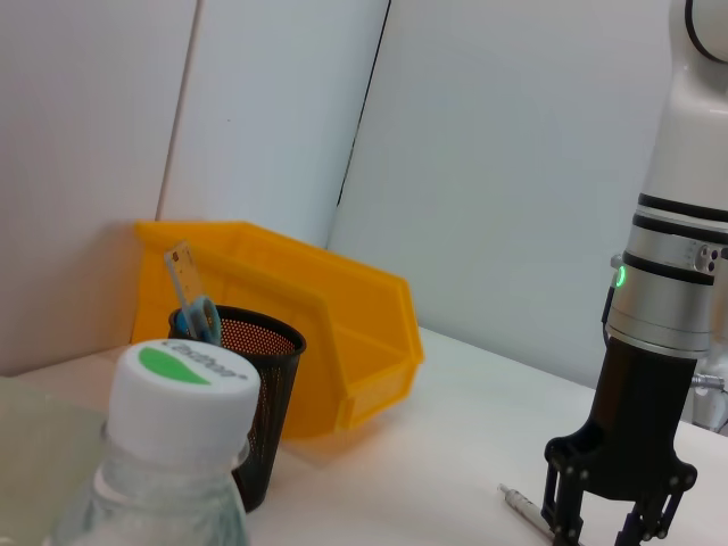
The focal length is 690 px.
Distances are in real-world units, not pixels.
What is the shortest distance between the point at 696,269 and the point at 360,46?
62.5cm

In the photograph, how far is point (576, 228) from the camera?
874mm

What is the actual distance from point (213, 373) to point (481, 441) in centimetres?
49.4

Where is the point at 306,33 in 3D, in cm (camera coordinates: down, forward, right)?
(-26.4, 75.8, -5.4)

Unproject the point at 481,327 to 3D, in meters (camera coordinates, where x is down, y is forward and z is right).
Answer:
(0.069, 0.933, 0.168)

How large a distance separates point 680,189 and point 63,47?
0.40m

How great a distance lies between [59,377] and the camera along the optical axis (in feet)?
1.75

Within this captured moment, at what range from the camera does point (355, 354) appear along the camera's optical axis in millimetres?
613

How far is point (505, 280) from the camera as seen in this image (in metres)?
0.92

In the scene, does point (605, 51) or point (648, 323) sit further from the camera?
point (605, 51)

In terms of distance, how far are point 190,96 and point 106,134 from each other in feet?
0.34

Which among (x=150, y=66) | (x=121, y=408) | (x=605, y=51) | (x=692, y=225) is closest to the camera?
(x=121, y=408)

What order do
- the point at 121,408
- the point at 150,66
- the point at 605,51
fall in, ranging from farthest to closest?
1. the point at 605,51
2. the point at 150,66
3. the point at 121,408

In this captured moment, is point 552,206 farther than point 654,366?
Yes

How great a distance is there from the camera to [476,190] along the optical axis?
919 millimetres

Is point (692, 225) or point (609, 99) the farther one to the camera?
point (609, 99)

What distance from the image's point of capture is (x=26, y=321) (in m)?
0.52

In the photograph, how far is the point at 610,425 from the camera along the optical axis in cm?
39.9

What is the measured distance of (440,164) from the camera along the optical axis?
93.4cm

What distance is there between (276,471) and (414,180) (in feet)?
1.84

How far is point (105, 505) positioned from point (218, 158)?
0.55 metres

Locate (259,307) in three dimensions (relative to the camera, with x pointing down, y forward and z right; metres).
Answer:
(0.023, 0.509, -0.071)

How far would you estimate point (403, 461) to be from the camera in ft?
1.76
